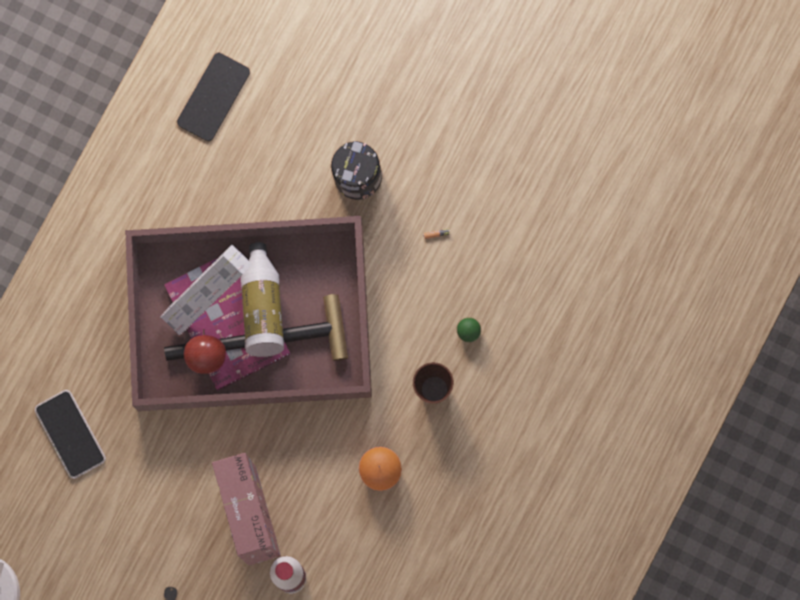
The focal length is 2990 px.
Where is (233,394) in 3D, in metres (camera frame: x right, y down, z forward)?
(-0.279, 0.158, 5.010)

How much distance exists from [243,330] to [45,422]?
1.217 ft

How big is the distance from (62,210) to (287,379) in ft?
1.608

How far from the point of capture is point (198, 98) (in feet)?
16.945

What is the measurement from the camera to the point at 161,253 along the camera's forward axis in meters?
5.128

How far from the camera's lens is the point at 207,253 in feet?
16.813

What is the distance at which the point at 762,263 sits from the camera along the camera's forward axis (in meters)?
5.088

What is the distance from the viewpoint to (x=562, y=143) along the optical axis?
16.848 feet

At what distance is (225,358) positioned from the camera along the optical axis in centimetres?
504.0

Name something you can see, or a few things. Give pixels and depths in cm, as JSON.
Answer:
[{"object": "ball", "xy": [468, 329], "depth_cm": 504.5}]

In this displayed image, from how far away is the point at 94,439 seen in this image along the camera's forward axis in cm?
507.4

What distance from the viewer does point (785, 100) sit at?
5133mm

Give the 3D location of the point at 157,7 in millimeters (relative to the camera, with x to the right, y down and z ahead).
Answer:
(-497, -600, 6134)

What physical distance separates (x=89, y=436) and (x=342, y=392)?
44.3 centimetres

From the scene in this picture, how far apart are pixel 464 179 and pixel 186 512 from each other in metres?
0.741
